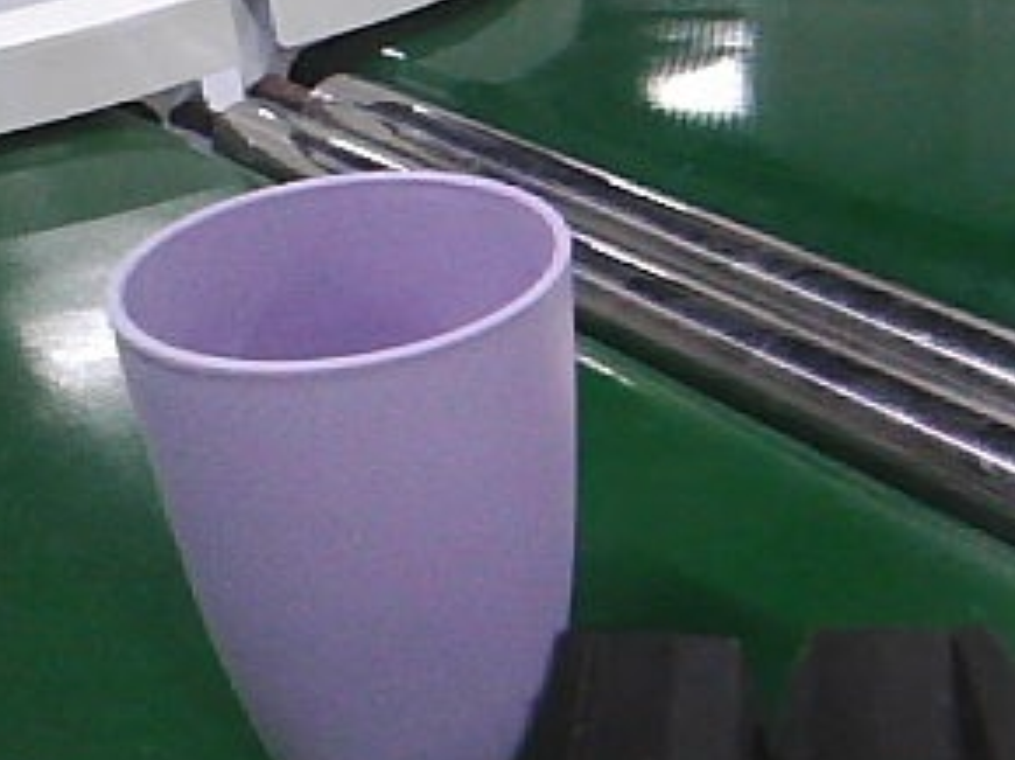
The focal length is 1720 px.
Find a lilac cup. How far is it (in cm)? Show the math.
Location: (355, 481)
Endpoints: (165, 504), (574, 491)
Apparent size = sqrt((574 - 165)**2 + (504 - 491)**2) = 409 px
Actual size ~ 6.8 cm
Distance = focal length * actual size / apparent size = 1720 * 6.8 / 409 = 28.6 cm
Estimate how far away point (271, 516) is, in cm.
27.4
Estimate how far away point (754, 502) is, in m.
0.41
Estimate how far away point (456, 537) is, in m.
0.28
